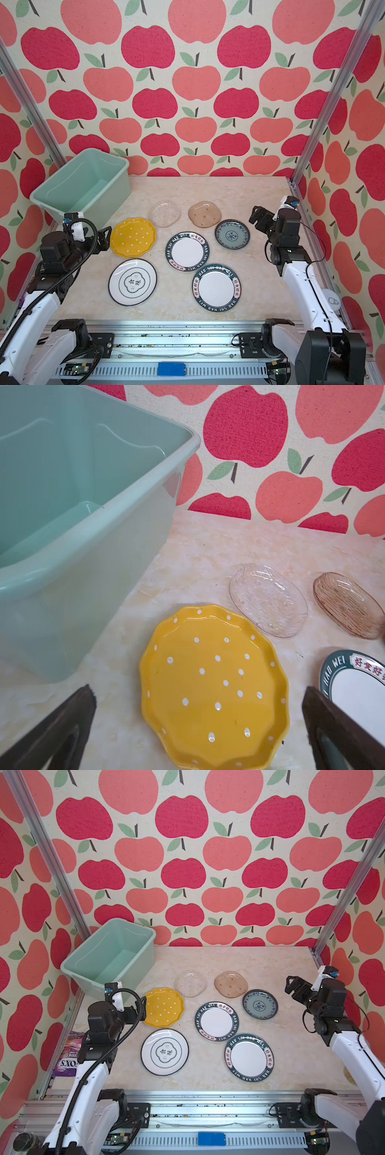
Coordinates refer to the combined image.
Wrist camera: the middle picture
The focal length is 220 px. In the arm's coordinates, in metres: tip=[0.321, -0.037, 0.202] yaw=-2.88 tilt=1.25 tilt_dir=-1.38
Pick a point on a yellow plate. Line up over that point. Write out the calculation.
Yellow plate: at (213, 684)
Where the gripper would land: (158, 758)
Offset right in the picture ≈ 0.063 m
Offset up in the picture ≈ 0.070 m
Picture right, in the arm's axes = (cos(yaw), sin(yaw)) = (cos(-2.88), sin(-2.88)) = (-0.966, -0.259)
Picture up, in the arm's axes = (-sin(yaw), cos(yaw)) = (0.259, -0.966)
Move = offset right × picture right + offset up × picture up = 0.063 × (-0.966, -0.259) + 0.070 × (0.259, -0.966) = (-0.043, -0.084) m
Goal = tip + move = (0.321, -0.037) + (-0.043, -0.084) = (0.278, -0.121) m
Distance to move = √((-0.043)² + (-0.084)²) = 0.094 m
Already lined up (within 0.02 m)? 0.094 ≥ 0.02, so no
